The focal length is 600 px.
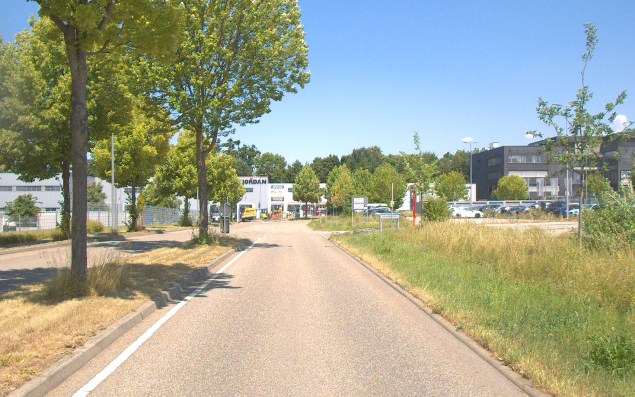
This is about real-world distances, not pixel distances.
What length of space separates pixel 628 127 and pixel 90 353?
11.1 metres

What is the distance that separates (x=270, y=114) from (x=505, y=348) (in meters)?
18.5

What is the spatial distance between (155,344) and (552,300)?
5563 mm

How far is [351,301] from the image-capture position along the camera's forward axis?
32.4 feet

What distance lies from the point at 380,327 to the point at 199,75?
13.6 meters

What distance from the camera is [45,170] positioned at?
24505 mm

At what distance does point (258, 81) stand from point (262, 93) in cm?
68

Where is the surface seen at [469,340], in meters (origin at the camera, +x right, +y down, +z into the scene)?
(1.75, 1.57, 6.95)

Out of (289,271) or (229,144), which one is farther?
(229,144)

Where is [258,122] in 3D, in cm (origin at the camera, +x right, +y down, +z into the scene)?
(-212, -262, 2170)

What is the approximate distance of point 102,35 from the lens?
28.5 ft

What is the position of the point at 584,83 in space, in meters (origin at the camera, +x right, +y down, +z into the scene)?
(5.58, -2.29, 12.64)

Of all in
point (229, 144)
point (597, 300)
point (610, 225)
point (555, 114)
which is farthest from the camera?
point (229, 144)

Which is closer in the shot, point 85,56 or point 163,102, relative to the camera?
point 85,56

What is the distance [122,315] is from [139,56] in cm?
435

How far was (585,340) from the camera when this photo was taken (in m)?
6.06

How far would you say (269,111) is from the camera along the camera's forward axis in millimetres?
23676

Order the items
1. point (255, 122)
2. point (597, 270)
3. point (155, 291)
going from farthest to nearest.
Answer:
1. point (255, 122)
2. point (597, 270)
3. point (155, 291)

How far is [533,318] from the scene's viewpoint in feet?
22.8

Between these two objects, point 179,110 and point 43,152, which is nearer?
point 179,110

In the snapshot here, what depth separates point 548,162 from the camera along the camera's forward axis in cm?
1340

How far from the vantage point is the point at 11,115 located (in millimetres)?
22828

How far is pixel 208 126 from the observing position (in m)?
21.2
